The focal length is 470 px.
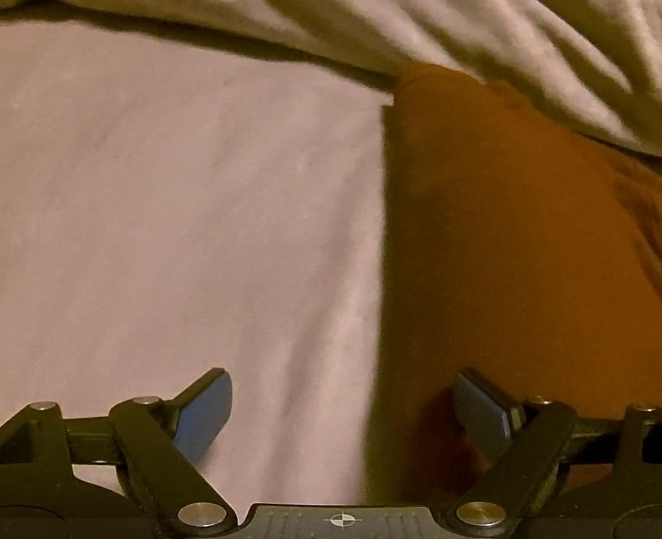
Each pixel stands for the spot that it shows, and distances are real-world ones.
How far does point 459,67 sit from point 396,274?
0.553 feet

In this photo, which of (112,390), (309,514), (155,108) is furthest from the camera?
(155,108)

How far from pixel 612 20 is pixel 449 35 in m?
0.135

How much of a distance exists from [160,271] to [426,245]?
0.438 ft

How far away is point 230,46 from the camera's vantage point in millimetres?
317

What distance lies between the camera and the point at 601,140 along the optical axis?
0.343 metres

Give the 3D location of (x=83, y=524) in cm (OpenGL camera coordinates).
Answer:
(-3.6, -3.7, -5.4)

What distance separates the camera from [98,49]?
29.2 centimetres

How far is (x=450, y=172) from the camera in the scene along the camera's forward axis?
0.236 m

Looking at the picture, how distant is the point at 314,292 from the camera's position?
0.241m

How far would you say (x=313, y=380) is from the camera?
8.57 inches

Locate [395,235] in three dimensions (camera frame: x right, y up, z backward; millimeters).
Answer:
(36, 19, -263)

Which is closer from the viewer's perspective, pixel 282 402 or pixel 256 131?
pixel 282 402

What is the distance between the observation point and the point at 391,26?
29.0 centimetres

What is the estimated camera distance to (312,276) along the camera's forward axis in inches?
9.68

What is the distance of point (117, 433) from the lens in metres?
0.084

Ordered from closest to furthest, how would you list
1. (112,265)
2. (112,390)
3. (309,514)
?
1. (309,514)
2. (112,390)
3. (112,265)

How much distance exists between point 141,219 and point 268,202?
0.072 meters

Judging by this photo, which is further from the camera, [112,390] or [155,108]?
[155,108]

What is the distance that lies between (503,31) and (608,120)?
0.387 ft

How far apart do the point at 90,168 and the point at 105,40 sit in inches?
5.05

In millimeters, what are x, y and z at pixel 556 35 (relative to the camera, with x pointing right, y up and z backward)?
(170, 177, -295)
